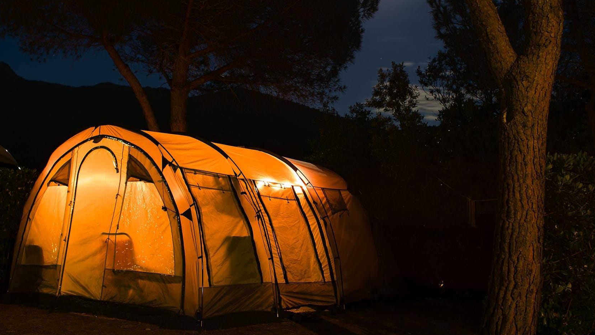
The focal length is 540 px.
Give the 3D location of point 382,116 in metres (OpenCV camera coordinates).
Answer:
(2.23, -1.33, 14.27)

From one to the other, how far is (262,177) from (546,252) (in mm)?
3608

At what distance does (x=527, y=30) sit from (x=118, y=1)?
6945 millimetres

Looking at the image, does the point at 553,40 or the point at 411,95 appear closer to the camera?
the point at 553,40

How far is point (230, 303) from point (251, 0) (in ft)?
21.1

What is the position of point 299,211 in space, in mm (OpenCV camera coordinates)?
(26, 598, 7381)

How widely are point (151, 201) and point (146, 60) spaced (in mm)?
6062

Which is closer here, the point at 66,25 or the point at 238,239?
the point at 238,239

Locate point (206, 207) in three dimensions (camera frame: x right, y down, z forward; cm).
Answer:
(-106, 47, 631)

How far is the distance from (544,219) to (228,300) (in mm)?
3403

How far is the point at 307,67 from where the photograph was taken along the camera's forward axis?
39.0 feet

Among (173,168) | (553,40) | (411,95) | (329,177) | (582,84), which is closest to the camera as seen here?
(553,40)

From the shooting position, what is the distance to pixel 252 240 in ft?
21.5

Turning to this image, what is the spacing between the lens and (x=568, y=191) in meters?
4.64

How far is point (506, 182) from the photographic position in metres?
4.00

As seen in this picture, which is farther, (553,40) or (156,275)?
(156,275)

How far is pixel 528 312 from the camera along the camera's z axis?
3.88 metres

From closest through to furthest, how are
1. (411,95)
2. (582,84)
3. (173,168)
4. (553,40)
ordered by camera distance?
(553,40) → (173,168) → (582,84) → (411,95)

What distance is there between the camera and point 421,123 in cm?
1337

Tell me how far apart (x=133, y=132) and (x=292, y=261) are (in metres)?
2.55

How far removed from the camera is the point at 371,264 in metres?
8.23

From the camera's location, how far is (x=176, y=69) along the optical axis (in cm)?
1098

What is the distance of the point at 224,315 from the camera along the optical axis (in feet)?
19.9
